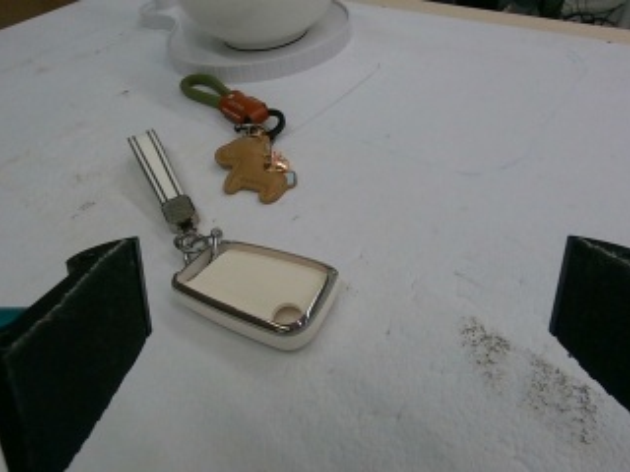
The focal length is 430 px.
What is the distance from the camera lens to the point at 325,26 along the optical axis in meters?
0.368

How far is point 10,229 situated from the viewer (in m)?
0.242

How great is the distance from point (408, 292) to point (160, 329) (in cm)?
10.9

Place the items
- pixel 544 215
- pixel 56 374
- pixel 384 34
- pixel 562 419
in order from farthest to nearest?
1. pixel 384 34
2. pixel 544 215
3. pixel 562 419
4. pixel 56 374

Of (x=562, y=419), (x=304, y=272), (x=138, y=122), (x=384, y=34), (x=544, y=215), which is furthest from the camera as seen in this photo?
(x=384, y=34)

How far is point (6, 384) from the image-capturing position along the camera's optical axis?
2.09 inches

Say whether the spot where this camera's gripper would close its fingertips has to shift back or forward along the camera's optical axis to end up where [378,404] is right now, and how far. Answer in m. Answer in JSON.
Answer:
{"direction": "forward", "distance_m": 0.041}

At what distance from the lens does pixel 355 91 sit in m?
0.312

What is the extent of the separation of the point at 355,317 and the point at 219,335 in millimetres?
58

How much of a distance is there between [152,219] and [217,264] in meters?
0.065

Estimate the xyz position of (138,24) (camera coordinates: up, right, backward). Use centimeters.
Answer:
(23.5, -19.6, -46.6)

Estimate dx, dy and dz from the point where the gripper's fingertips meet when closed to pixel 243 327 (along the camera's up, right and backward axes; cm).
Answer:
(-3.0, -3.4, -5.9)

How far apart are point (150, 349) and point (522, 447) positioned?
14.3 cm

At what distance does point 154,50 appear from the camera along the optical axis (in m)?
0.409

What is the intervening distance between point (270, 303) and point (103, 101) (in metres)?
0.268

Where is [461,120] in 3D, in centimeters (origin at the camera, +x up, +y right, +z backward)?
(7.3, 9.2, -27.2)

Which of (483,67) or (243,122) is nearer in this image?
(243,122)

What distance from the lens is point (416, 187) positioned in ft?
0.761

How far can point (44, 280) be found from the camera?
21.1 centimetres

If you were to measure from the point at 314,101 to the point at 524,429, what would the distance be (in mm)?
241

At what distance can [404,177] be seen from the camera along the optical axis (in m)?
0.239

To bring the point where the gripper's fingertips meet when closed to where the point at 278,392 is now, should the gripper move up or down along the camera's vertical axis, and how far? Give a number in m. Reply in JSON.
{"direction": "down", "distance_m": 0.052}

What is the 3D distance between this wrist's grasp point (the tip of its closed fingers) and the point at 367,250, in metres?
0.094

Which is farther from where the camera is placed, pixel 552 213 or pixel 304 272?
pixel 552 213

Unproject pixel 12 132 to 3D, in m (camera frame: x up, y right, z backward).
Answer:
(0.080, -0.235, -0.323)

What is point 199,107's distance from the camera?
31.8cm

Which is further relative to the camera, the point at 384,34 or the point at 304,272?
the point at 384,34
